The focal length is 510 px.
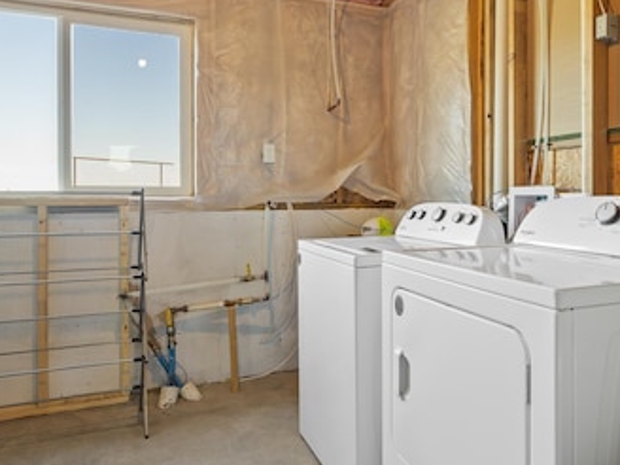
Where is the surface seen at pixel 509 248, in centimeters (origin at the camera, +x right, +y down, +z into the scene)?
(63, 5, 155)

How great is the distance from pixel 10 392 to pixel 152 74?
5.84 feet

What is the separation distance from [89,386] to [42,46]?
1.77 m

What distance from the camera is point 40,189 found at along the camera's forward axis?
2775 mm

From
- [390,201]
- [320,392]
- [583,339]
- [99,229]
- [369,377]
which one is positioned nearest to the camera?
[583,339]

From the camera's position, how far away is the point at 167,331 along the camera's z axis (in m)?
2.78

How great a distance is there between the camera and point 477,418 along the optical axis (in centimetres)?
107

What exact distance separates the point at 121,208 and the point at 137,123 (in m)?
0.54

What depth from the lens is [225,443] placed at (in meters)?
2.25

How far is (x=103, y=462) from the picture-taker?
214cm

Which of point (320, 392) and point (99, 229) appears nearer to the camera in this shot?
point (320, 392)

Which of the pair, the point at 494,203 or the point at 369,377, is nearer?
the point at 369,377

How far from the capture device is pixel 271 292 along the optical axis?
3022mm

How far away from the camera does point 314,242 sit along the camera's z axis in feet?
6.86

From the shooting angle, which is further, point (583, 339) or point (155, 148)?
point (155, 148)

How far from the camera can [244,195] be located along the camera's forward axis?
299 cm

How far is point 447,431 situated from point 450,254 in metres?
0.47

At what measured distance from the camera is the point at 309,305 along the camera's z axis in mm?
2114

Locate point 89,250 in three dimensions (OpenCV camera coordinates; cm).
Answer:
(-110, 9, 270)

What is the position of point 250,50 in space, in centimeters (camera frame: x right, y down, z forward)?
(-33, -106, 298)

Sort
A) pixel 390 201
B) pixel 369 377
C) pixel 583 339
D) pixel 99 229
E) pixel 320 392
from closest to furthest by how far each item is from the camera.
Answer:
pixel 583 339 → pixel 369 377 → pixel 320 392 → pixel 99 229 → pixel 390 201

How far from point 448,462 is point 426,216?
44.3 inches

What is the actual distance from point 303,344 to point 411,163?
1384 mm
